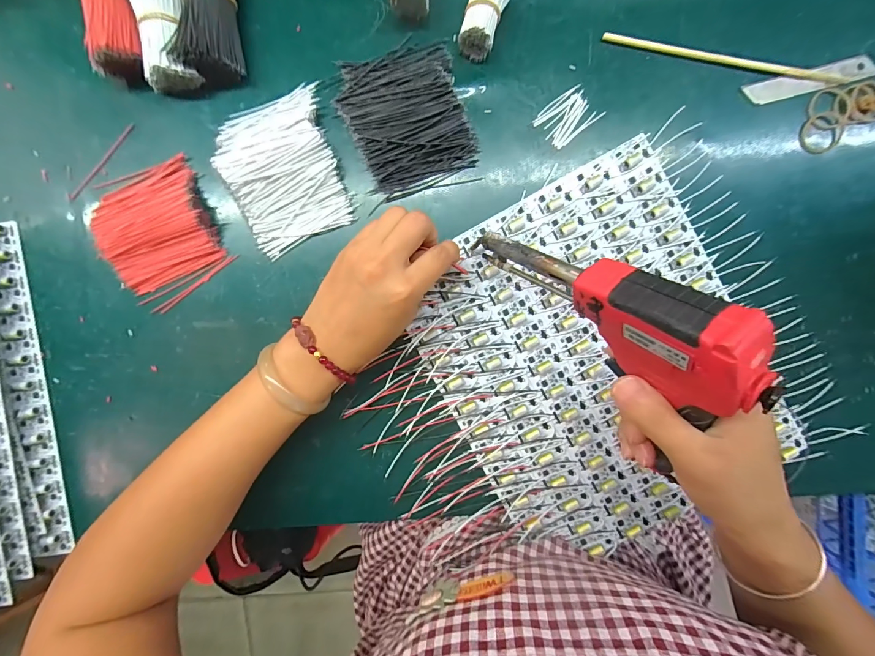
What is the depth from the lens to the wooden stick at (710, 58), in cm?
29.2
